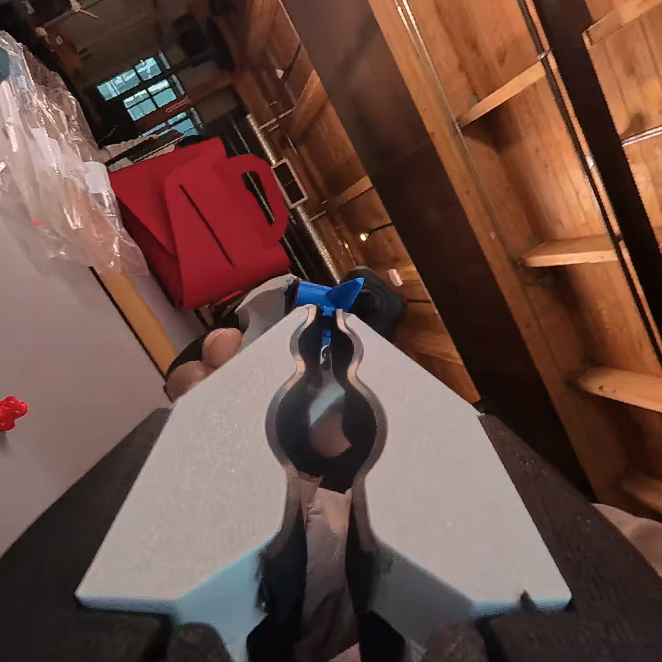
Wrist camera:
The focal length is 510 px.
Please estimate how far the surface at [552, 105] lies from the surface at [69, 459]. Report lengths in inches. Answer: 161.6 inches
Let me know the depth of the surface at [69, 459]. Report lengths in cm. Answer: 27.1 centimetres
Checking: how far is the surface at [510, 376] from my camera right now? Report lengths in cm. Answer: 471.9 centimetres
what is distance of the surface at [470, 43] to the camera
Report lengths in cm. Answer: 403.4 centimetres
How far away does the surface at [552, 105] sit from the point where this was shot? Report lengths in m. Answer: 3.653 metres
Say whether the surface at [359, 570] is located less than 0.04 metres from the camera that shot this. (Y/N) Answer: N
